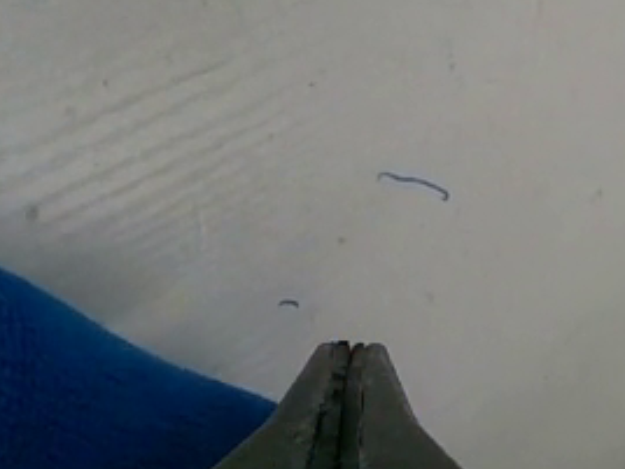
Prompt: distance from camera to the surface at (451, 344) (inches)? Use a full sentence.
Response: The surface at (451, 344) appears at a camera distance of 9.4 inches.

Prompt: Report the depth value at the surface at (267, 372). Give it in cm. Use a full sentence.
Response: The surface at (267, 372) sits 20.7 centimetres from the camera.

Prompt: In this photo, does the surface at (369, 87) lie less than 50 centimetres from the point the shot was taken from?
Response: Yes.

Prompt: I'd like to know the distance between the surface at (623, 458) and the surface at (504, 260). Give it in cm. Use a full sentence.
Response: In the real scene, the surface at (623, 458) and the surface at (504, 260) are separated by 9.3 centimetres, point to point.

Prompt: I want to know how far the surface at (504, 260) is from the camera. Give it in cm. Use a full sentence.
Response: In this image, the depth of the surface at (504, 260) is roughly 24.6 centimetres.

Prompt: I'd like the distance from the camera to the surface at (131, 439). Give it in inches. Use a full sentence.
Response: The z-distance from the camera to the surface at (131, 439) is 5.3 inches.

